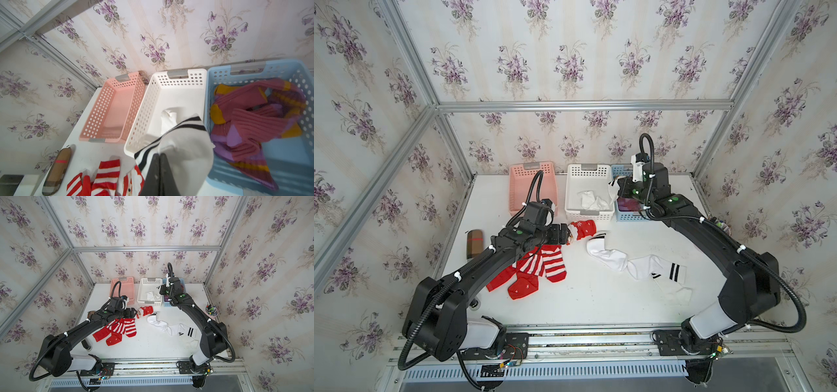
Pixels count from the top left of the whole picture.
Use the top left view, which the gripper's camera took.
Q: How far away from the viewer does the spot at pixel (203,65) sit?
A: ~435 millimetres.
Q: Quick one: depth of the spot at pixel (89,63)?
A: ~600 millimetres.
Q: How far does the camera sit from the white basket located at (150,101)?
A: ~433 millimetres.
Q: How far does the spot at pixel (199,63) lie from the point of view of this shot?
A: ~430 millimetres.
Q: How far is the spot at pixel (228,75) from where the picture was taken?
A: ~350 millimetres.
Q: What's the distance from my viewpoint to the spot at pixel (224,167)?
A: ~278 millimetres.
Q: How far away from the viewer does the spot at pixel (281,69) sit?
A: ~292 millimetres.
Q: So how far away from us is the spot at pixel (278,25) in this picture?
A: ~286 millimetres.
